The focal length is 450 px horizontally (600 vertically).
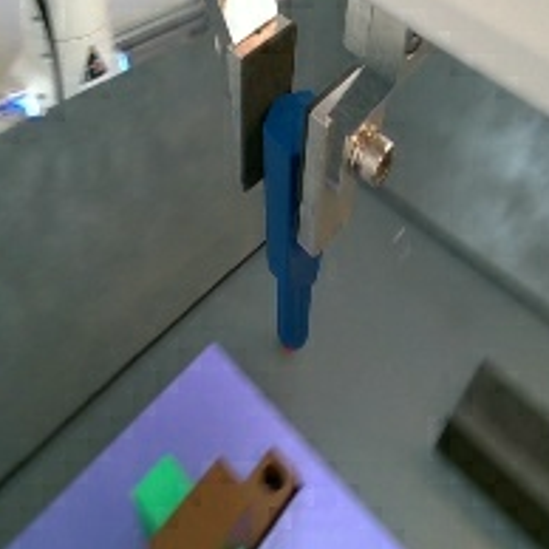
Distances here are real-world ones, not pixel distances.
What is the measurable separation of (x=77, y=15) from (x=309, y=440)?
0.458 metres

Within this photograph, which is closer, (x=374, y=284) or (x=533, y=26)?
(x=533, y=26)

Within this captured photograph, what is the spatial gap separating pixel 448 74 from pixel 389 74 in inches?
24.05

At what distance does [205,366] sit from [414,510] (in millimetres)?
220

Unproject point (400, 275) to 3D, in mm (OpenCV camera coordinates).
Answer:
(163, 2, 582)

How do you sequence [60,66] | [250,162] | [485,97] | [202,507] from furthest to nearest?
[485,97]
[60,66]
[202,507]
[250,162]

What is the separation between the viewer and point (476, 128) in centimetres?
61.7

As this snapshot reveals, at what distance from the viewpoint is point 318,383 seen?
1.575 feet

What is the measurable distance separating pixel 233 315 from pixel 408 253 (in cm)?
25.2

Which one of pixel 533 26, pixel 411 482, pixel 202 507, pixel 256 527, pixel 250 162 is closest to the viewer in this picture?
pixel 533 26

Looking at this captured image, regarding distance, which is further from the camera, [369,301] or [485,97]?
[485,97]

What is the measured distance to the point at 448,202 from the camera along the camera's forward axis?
0.625m

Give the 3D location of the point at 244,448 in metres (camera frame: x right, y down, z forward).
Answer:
(-0.025, 0.110, 0.372)

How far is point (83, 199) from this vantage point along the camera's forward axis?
44.1cm

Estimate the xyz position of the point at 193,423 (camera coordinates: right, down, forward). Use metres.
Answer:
(-0.070, 0.097, 0.381)

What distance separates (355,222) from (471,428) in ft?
0.928

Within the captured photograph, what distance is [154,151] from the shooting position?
491 mm

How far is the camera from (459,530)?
1.337 ft

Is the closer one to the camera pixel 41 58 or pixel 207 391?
pixel 207 391

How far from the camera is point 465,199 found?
0.616m

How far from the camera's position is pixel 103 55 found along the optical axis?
584mm

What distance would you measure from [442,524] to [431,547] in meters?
0.022

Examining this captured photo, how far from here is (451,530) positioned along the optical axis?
0.407 metres
